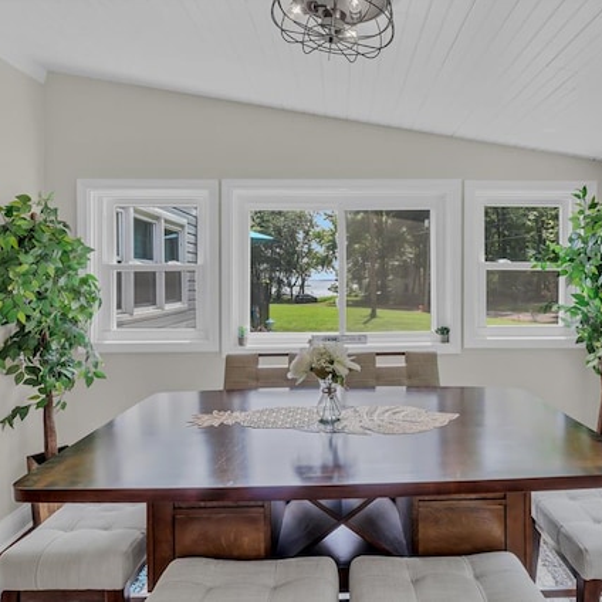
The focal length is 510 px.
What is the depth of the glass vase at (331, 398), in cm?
198.9
